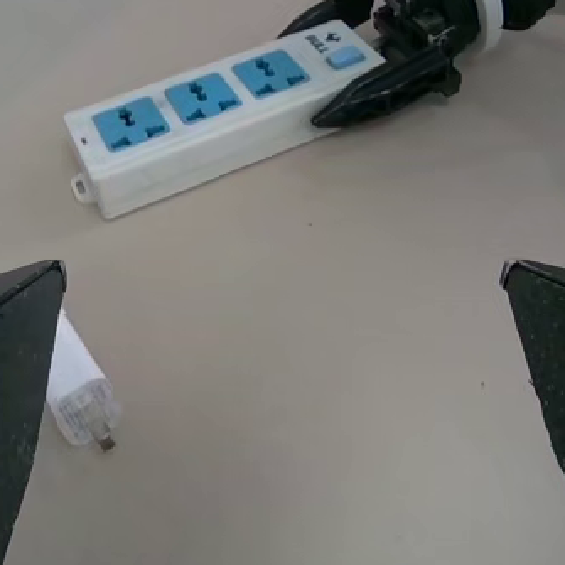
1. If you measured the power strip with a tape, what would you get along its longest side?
16.5 centimeters
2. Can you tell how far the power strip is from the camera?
33.7 centimeters
